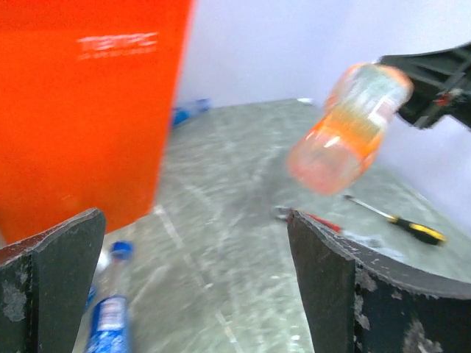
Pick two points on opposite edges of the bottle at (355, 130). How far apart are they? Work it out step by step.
Physical span ~ 6.2 cm
Opposite edges: (324, 109), (379, 146)
Apparent span = sqrt((379 - 324)**2 + (146 - 109)**2) = 66 px
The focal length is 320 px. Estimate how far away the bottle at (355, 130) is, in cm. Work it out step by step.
Depth = focal length * physical span / apparent span = 320 * 6.2 / 66 = 30.1 cm
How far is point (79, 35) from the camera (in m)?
0.277
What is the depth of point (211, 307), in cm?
45.6
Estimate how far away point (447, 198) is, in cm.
75.6
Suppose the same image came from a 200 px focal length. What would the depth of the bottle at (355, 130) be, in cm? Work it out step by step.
Depth = focal length * physical span / apparent span = 200 * 6.2 / 66 = 18.8 cm
